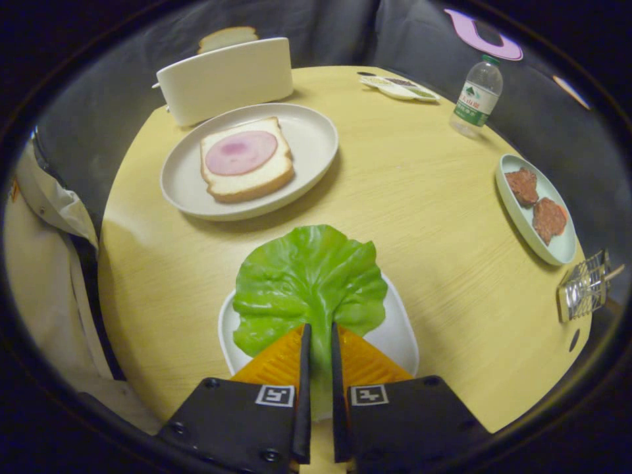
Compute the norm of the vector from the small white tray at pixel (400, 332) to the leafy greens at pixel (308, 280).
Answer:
8.5 cm
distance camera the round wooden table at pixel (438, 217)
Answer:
20.0 cm
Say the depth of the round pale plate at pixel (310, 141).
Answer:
23.5 cm
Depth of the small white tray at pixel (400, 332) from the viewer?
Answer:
13.9 cm
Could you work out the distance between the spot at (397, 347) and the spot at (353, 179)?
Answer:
19.3 cm
